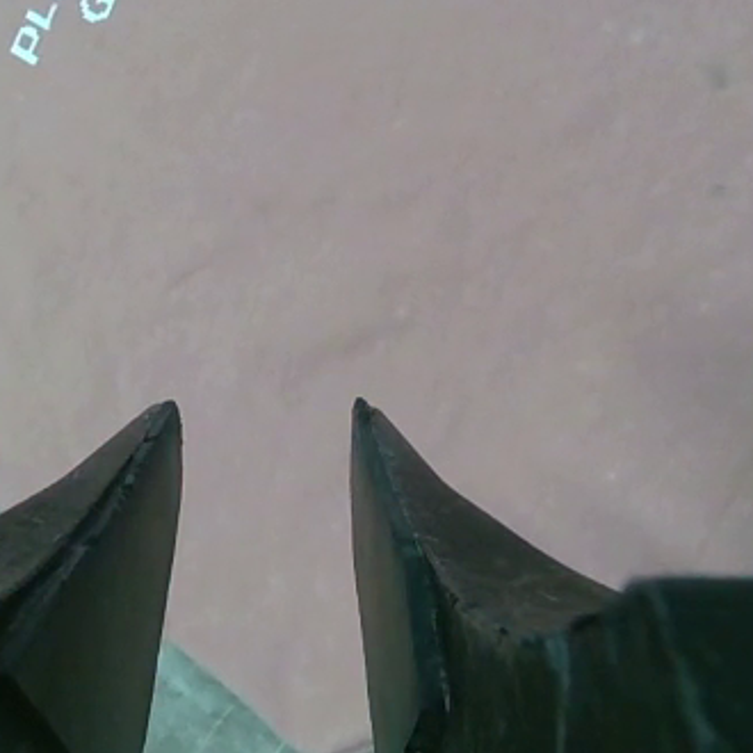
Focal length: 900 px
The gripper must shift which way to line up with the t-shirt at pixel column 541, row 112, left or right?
right
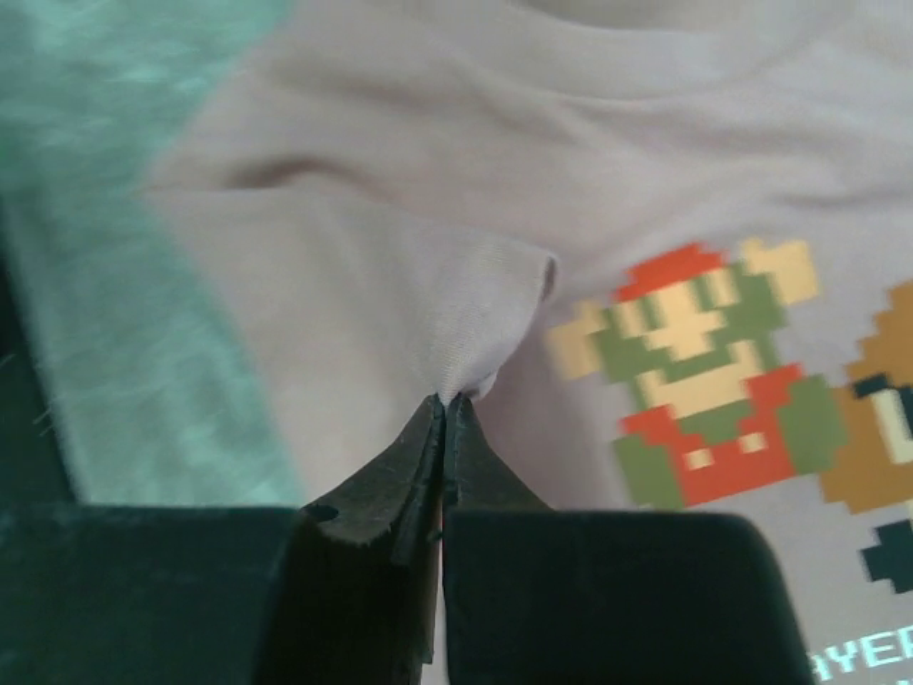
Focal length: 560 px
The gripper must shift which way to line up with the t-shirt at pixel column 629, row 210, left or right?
right
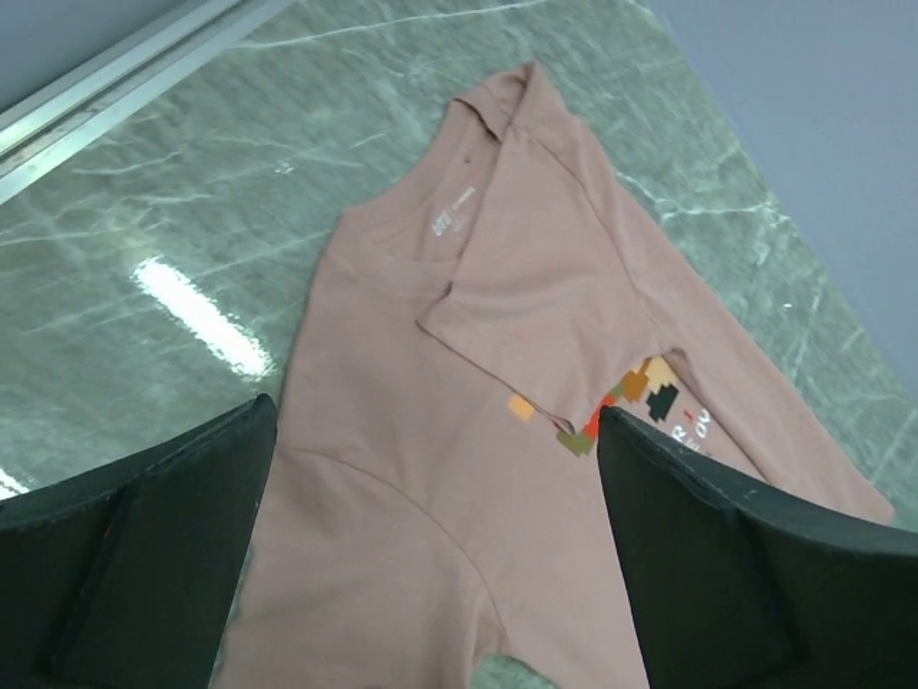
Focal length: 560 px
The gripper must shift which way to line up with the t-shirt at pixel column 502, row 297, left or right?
right
